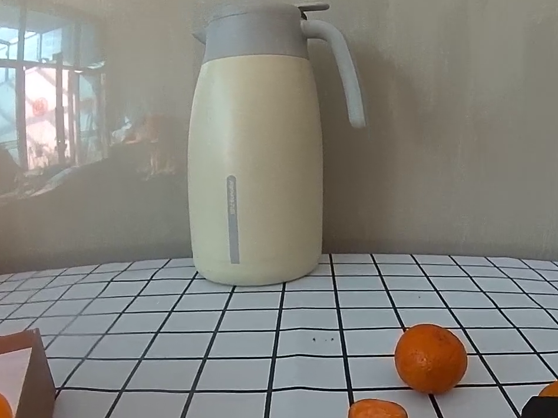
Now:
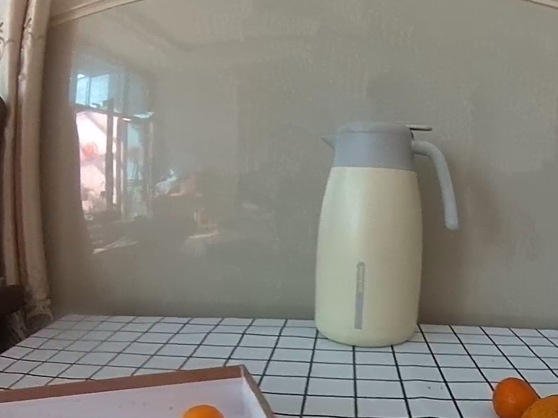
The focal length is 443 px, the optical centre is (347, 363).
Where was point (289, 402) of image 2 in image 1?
[116, 371]
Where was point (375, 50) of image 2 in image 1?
out of view
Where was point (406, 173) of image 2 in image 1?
[291, 60]
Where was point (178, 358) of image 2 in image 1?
[26, 320]
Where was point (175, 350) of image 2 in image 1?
[29, 310]
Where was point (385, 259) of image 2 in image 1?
[265, 170]
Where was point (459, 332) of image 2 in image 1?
[380, 262]
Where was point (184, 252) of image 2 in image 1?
[60, 194]
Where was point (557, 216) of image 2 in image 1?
[509, 118]
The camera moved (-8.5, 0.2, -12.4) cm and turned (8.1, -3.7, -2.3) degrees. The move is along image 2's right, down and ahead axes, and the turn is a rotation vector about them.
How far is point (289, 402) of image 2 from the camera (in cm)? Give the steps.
Same point in image 1: (116, 371)
Lens distortion: too large to triangulate
Depth ≈ 39.7 cm
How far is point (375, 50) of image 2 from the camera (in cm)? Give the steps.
Same point in image 1: out of view, so can't triangulate
Depth ≈ 52.2 cm
